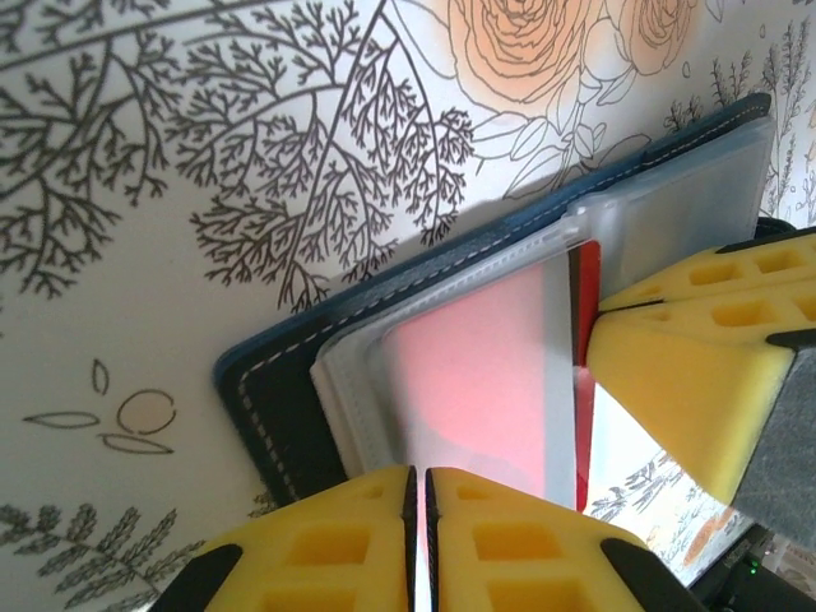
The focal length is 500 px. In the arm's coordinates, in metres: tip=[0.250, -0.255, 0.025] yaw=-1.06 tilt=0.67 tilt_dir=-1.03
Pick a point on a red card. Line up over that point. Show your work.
Red card: pixel (478, 370)
Spot straight below the gripper: (397, 465)
Offset right in the image ≈ 0.020 m
Offset up in the image ≈ 0.015 m
Image right, in the arm's axes = (cos(yaw), sin(yaw)) = (cos(-1.06), sin(-1.06)) = (0.489, -0.872)
Image up, in the arm's axes = (-sin(yaw), cos(yaw)) = (0.872, 0.489)
Move = offset right × image right + offset up × image up = 0.020 × (0.489, -0.872) + 0.015 × (0.872, 0.489) = (0.023, -0.010) m
Goal = tip + move = (0.250, -0.255) + (0.023, -0.010) = (0.273, -0.265) m
Distance to move = √(0.023² + (-0.010)²) = 0.025 m
Lined up before moving (within 0.02 m)? 0.025 ≥ 0.02, so no
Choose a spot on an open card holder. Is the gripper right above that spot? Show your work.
Open card holder: pixel (255, 395)
Spot straight below the gripper: (397, 465)
Offset right in the image ≈ -0.024 m
Offset up in the image ≈ 0.026 m
Image right, in the arm's axes = (cos(yaw), sin(yaw)) = (cos(-1.06), sin(-1.06)) = (0.489, -0.872)
Image up, in the arm's axes = (-sin(yaw), cos(yaw)) = (0.872, 0.489)
Move = offset right × image right + offset up × image up = -0.024 × (0.489, -0.872) + 0.026 × (0.872, 0.489) = (0.011, 0.034) m
Goal = tip + move = (0.250, -0.255) + (0.011, 0.034) = (0.261, -0.221) m
Distance to move = √(0.011² + 0.034²) = 0.036 m
Lined up (within 0.02 m)? 0.036 ≥ 0.02, so no
